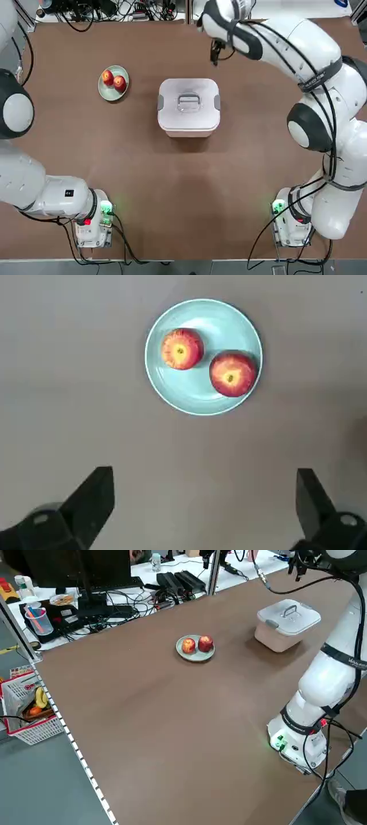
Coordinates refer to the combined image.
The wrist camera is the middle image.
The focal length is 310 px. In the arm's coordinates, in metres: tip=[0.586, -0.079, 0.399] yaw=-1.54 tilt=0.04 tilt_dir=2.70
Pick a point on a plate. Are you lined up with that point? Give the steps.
Plate: pixel (203, 399)
Where the gripper would land: (225, 369)
Gap right in the picture ≈ -0.041 m
Gap up in the picture ≈ -0.062 m
Picture right, in the arm's axes = (cos(yaw), sin(yaw)) = (cos(-1.54), sin(-1.54)) = (0.031, -1.000)
Picture up, in the arm's axes = (-sin(yaw), cos(yaw)) = (1.000, 0.031)
Move = gap right × picture right + gap up × picture up = -0.041 × (0.031, -1.000) + (-0.062) × (1.000, 0.031) = (-0.063, 0.039) m
New position = tip + move = (0.586, -0.079) + (-0.063, 0.039) = (0.523, -0.040) m
Distance to move = √((-0.063)² + 0.039²) = 0.074 m
Lined up (within 0.02 m)? 0.074 ≥ 0.02, so no
